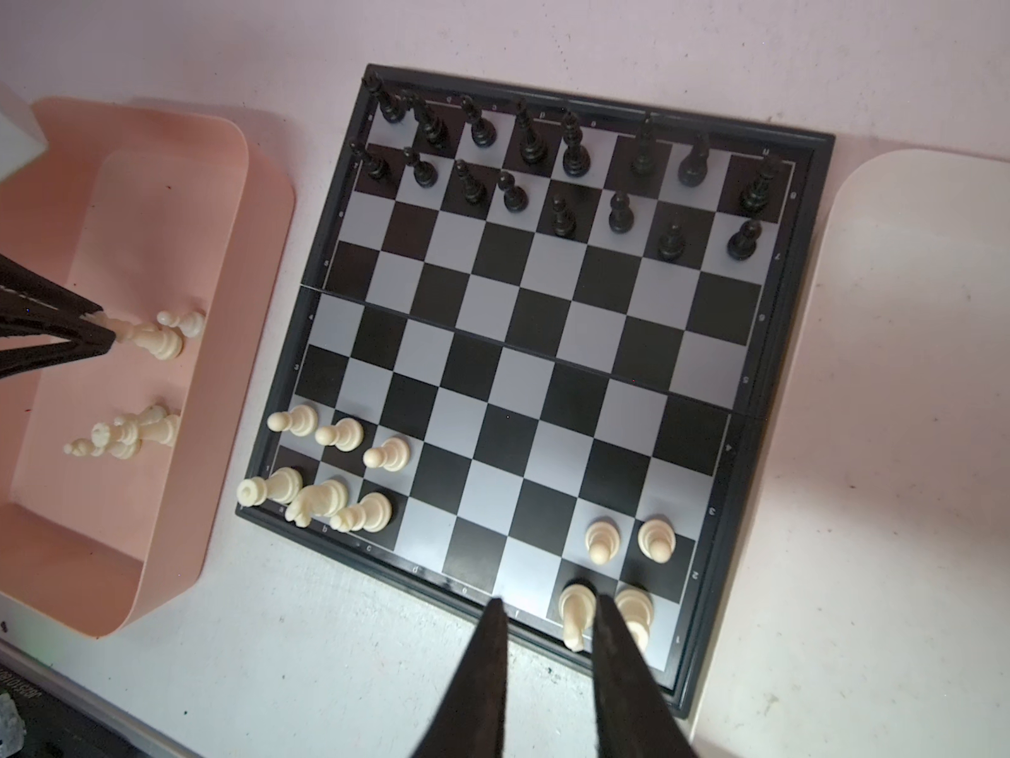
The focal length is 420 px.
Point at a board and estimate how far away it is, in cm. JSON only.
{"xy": [552, 342], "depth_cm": 20.8}
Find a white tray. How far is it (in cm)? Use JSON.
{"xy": [978, 393], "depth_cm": 18.7}
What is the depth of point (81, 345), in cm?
22.6
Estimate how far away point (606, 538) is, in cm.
18.8
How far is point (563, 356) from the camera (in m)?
0.207
